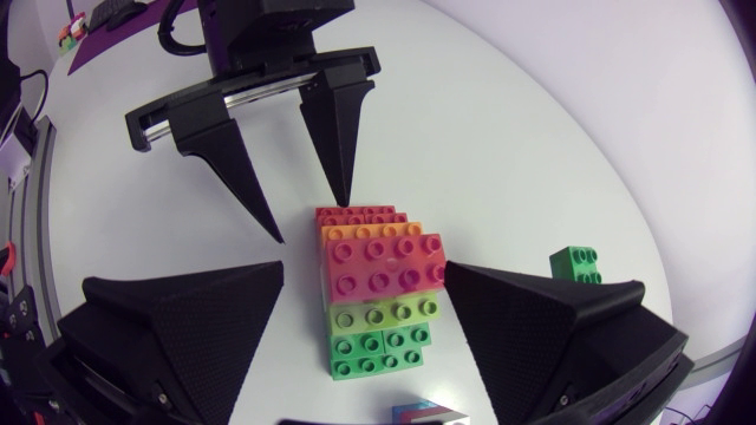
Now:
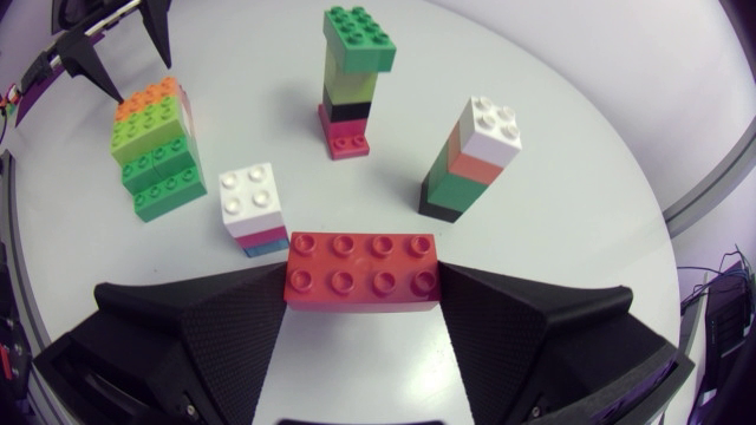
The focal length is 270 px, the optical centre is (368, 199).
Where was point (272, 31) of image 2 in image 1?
[428, 116]
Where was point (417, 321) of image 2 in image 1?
out of view
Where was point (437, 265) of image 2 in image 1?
on the gripper
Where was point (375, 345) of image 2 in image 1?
out of view
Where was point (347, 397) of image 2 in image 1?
out of view
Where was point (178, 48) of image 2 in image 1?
hidden
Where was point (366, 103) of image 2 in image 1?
hidden
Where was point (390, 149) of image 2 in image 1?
hidden
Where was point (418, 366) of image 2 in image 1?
out of view
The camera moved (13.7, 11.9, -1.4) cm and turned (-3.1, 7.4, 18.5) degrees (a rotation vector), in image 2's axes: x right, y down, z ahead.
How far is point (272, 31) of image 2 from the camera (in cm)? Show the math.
Same point in image 1: (428, 116)
Lens distortion: too large to triangulate
Depth by eye ≈ 32.3 cm
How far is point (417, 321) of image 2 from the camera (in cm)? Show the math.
Same point in image 1: out of view, so can't triangulate
Depth by eye ≈ 16.7 cm
